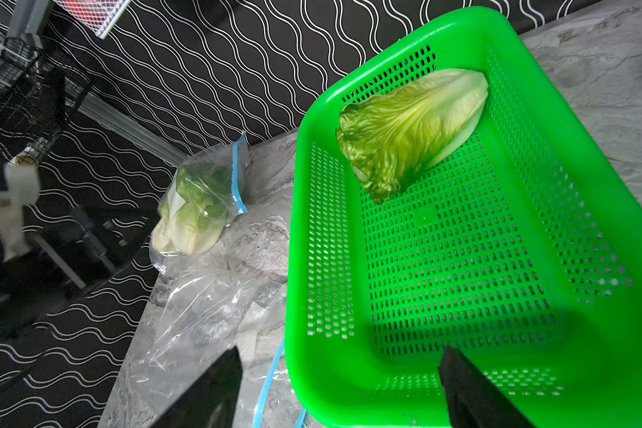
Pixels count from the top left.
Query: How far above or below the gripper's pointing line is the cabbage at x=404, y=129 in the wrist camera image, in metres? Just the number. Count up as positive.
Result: 0.046
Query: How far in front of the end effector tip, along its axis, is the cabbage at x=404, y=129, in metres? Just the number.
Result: 0.212
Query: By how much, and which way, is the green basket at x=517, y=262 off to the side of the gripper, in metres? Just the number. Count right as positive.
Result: 0.160
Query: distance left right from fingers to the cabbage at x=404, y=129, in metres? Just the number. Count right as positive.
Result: 0.060
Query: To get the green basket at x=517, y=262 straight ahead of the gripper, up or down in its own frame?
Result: down
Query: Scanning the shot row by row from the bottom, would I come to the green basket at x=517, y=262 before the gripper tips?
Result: no
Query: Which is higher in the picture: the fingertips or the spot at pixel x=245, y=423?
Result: the fingertips
